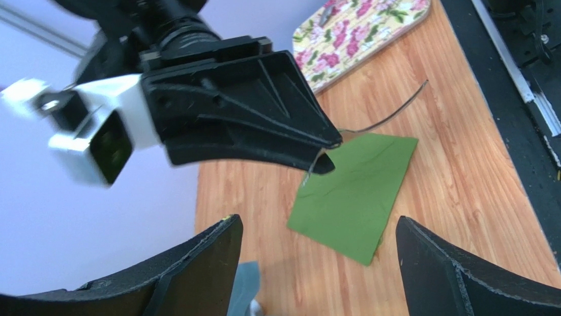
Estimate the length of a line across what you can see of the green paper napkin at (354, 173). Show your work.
Physical size ≈ 19.4 cm
Opposite edges: (327, 245), (371, 133)
Size in pixels = √((371 − 327)² + (245 − 133)²) = 120 px
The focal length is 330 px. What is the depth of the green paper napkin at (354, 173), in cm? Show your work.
Depth = focal length × physical size ÷ size in pixels = 330 × 19.4 ÷ 120 = 53.3 cm
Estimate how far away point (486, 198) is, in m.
0.393
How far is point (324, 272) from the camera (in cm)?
52.1
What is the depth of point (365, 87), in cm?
58.3
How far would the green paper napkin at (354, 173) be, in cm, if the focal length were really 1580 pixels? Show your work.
Depth = focal length × physical size ÷ size in pixels = 1580 × 19.4 ÷ 120 = 255.4 cm
